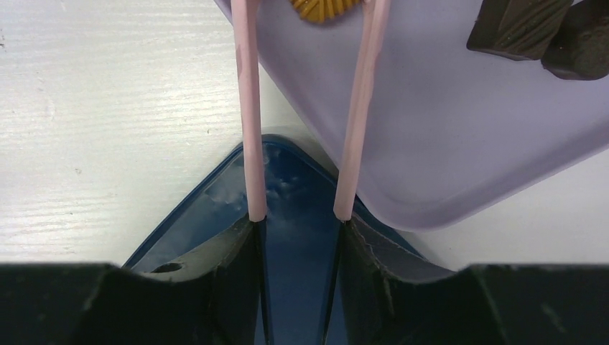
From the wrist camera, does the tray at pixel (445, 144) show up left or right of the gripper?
Right for the tray at pixel (445, 144).
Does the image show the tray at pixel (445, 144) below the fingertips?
No.
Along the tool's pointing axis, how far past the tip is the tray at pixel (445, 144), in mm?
The tray at pixel (445, 144) is 28 millimeters ahead.
